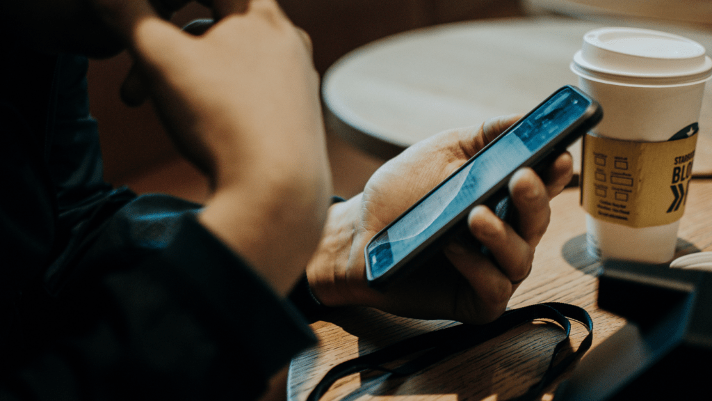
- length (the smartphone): 138 mm
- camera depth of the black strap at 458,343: 346 mm
